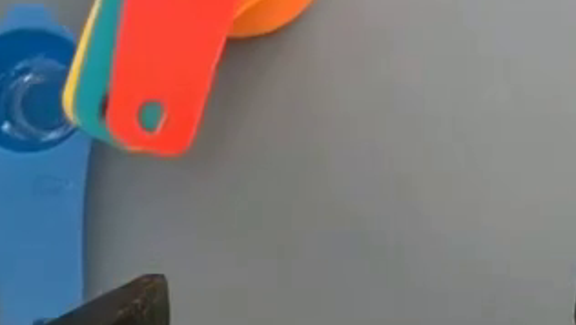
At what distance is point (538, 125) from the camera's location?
252 millimetres

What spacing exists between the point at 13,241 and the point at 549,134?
0.22 m

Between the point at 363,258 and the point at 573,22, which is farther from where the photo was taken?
the point at 573,22

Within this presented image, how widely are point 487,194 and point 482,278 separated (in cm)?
3.5

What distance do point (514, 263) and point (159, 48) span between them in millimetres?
162

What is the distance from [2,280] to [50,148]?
5.2 centimetres

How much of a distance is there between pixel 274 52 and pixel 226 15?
2.79 inches

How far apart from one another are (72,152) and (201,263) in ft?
0.21

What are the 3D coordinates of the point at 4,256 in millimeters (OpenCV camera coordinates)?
(-105, 35, 224)

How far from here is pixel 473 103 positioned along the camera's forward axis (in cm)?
25.3

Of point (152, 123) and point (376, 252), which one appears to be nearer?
point (152, 123)

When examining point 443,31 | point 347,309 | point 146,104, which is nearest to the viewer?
point 146,104

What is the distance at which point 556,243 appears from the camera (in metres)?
0.24

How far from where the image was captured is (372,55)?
257mm

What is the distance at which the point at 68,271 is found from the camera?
22.6cm

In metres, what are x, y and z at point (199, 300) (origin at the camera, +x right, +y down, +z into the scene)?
(-0.034, 0.054, 0.229)

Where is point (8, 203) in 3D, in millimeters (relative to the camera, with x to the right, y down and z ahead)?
(-102, 16, 223)

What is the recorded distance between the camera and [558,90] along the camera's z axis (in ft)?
0.84

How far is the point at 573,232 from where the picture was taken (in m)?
0.24

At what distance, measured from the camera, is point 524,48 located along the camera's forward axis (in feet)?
0.86

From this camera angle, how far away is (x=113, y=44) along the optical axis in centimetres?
18.6

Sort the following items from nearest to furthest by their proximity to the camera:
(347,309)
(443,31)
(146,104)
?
(146,104) → (347,309) → (443,31)

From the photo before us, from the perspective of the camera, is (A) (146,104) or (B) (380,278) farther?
(B) (380,278)
